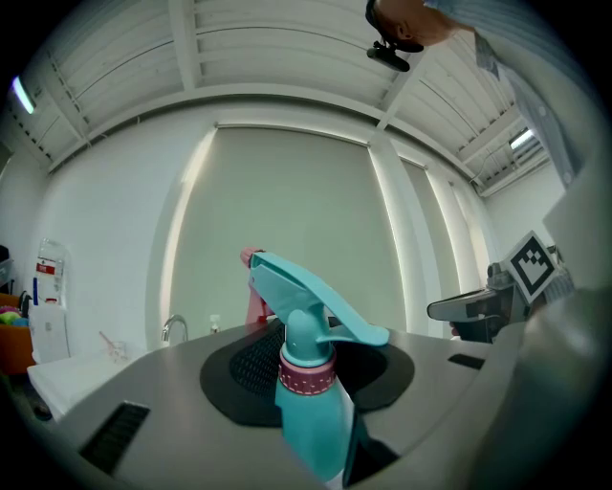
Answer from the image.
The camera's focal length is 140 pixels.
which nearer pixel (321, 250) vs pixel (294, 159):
pixel (321, 250)
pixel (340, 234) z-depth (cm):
94.9
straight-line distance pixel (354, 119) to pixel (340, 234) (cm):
131.6
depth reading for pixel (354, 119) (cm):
118.9
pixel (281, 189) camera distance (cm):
95.5
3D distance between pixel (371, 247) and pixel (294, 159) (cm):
91.7
